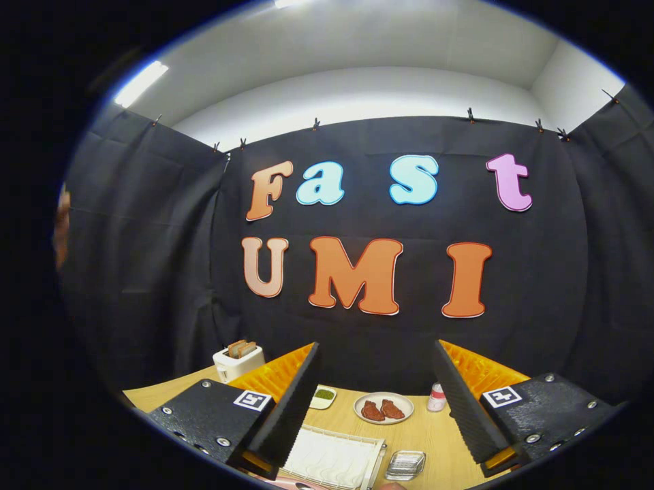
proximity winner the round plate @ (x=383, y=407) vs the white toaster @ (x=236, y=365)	The round plate.
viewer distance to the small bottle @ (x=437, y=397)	17.5in.
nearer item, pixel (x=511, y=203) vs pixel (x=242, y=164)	Pixel (x=511, y=203).
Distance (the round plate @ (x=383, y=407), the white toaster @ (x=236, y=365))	19.8in.
